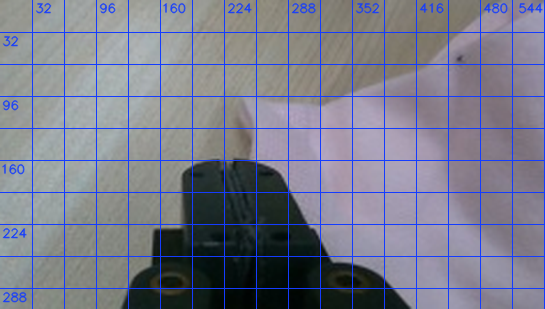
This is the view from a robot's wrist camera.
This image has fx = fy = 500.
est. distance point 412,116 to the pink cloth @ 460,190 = 2.3 cm
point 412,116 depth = 13.9 cm
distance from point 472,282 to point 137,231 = 8.0 cm
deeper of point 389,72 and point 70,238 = Point 389,72
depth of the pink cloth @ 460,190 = 13.0 cm
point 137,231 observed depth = 12.5 cm
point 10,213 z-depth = 11.8 cm
